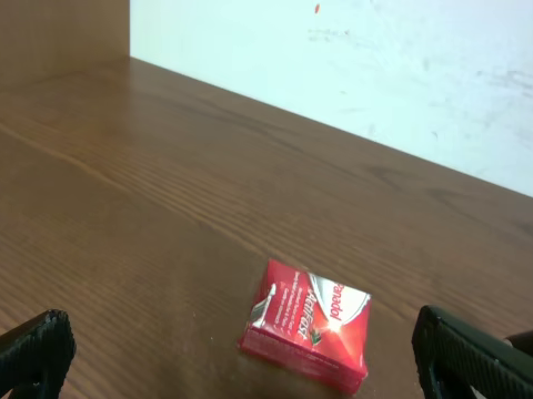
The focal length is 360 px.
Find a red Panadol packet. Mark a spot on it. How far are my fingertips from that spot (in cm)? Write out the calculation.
Where the fingertips would meet: pixel (231, 327), depth ≈ 9.5 cm
Red Panadol packet: pixel (307, 326), depth ≈ 24.8 cm
Forward = object depth − fingertip depth = 24.8 − 9.5 = 15.3 cm
Right of the fingertips ≈ 5.0 cm
Down from the fingertips ≈ 5.3 cm
Straight-line distance = √(forward² + right² + down²) = √(15.3² + 5.0² + 5.3²) = 16.9 cm
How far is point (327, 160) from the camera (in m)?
0.51
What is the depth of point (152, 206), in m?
0.37
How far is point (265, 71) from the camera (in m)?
0.61
